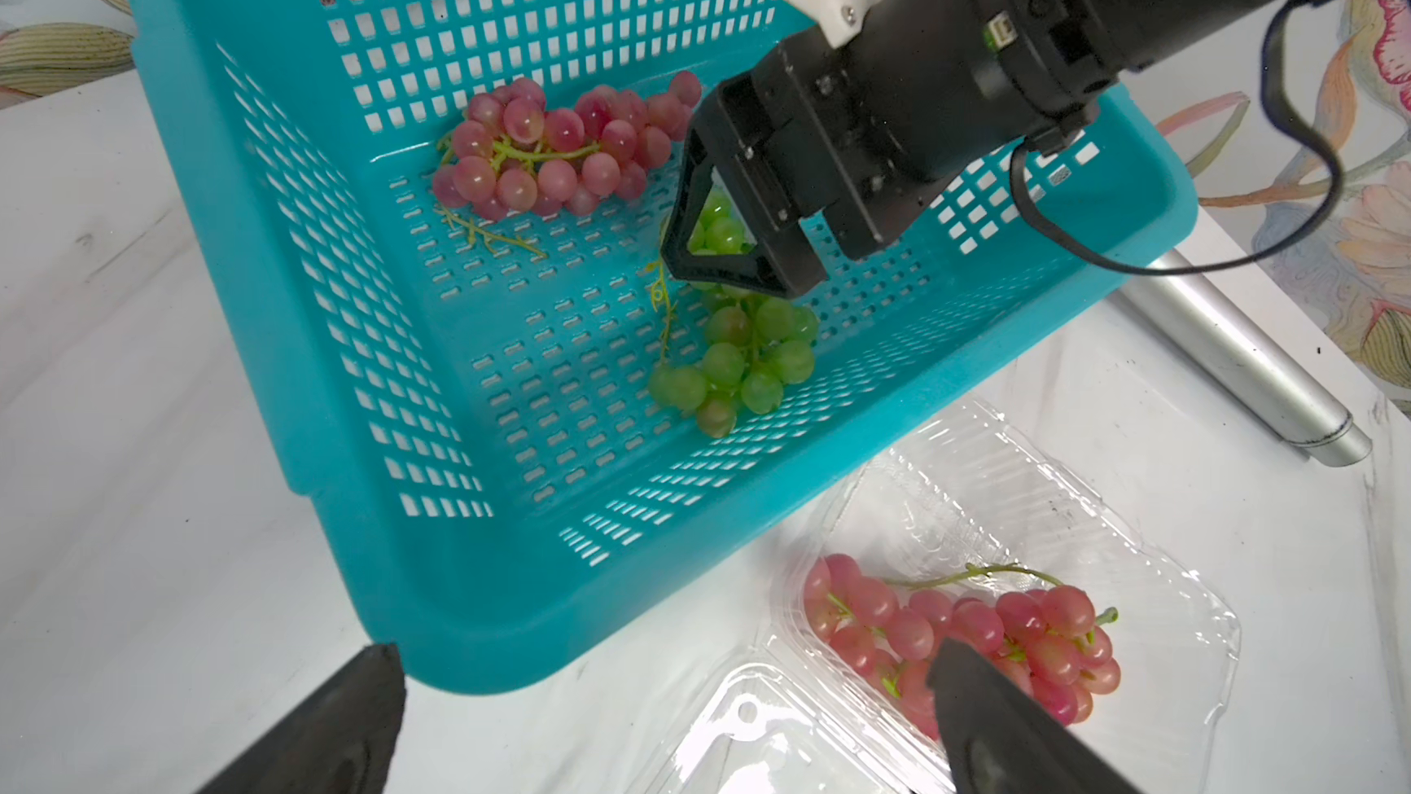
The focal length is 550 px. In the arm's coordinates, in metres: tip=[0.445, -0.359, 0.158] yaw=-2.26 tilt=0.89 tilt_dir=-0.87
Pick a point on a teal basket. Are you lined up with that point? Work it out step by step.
Teal basket: at (523, 504)
Spot straight below the gripper: (596, 644)
Gap right in the image ~ -0.033 m
Gap up in the image ~ 0.052 m
Image right, in the arm's axes = (cos(yaw), sin(yaw)) = (cos(-2.26), sin(-2.26)) = (-0.636, -0.772)
Image up, in the arm's axes = (-sin(yaw), cos(yaw)) = (0.772, -0.636)
Move = gap right * image right + gap up * image up = -0.033 * (-0.636, -0.772) + 0.052 * (0.772, -0.636) = (0.061, -0.008) m
Goal = tip + move = (0.445, -0.359) + (0.061, -0.008) = (0.506, -0.367) m
Length of the move = sqrt(0.061**2 + (-0.008)**2) = 0.062 m
Lined up (within 0.02 m)? 0.062 >= 0.02, so no
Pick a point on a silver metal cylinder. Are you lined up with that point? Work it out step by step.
Silver metal cylinder: at (1190, 310)
Spot straight below the gripper: (596, 644)
Gap right in the image ~ 0.338 m
Gap up in the image ~ 0.163 m
Image right, in the arm's axes = (cos(yaw), sin(yaw)) = (cos(-2.26), sin(-2.26)) = (-0.636, -0.772)
Image up, in the arm's axes = (-sin(yaw), cos(yaw)) = (0.772, -0.636)
Move = gap right * image right + gap up * image up = 0.338 * (-0.636, -0.772) + 0.163 * (0.772, -0.636) = (-0.089, -0.365) m
Goal = tip + move = (0.445, -0.359) + (-0.089, -0.365) = (0.356, -0.724) m
Length of the move = sqrt((-0.089)**2 + (-0.365)**2) = 0.376 m
Lined up (within 0.02 m)? 0.376 >= 0.02, so no
